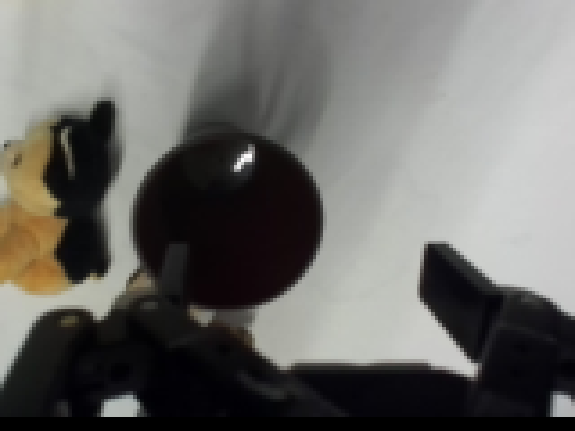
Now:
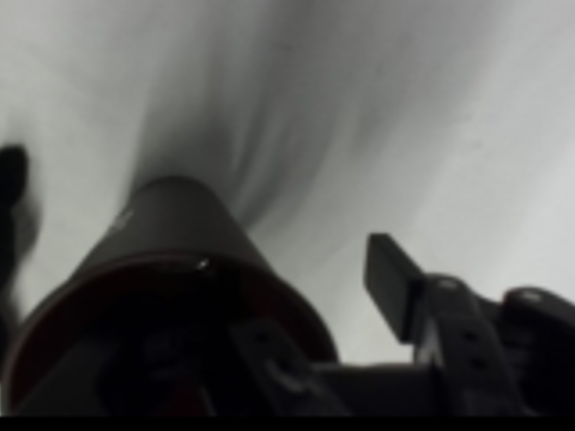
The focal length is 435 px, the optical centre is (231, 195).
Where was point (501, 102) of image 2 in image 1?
[461, 63]
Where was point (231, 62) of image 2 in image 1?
[258, 37]
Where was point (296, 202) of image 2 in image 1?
[307, 142]
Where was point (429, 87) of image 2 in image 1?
[405, 53]
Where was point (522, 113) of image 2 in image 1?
[479, 71]
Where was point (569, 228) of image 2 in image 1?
[521, 162]
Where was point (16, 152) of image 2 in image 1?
[108, 104]
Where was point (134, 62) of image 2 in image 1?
[189, 39]
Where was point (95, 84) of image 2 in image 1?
[162, 55]
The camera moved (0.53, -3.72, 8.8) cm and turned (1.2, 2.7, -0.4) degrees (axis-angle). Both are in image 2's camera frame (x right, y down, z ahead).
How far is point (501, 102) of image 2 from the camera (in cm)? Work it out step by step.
In image 1: (461, 63)
Lens distortion: small
Without the rotation = (461, 63) rotated by (-1.2, -2.7, 0.4) degrees = (435, 77)
Shift in x = 435 - 501 = -66 px
Pixels from centre = 435 - 231 = 204 px
Depth = (focal length × move right - pixels from centre × move ahead) / shift = (435 × 0.53 - 204 × 8.8) / (-66) = (230.55 - 1795.2) / (-66) = -1564.65 / (-66) = 23.7 cm
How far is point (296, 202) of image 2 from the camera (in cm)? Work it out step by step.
In image 1: (307, 142)
Lens distortion: small
Without the rotation = (307, 142) rotated by (-1.2, -2.7, 0.4) degrees = (286, 152)
Shift in y = 152 - 202 = -50 px
Pixels from centre = 152 - 195 = -43 px
Depth = (focal length × move down - pixels from centre × move ahead) / shift = (435 × (-3.72) - (-43) × 8.8) / (-50) = (-1618.2 - (-378.4)) / (-50) = -1239.8 / (-50) = 24.8 cm
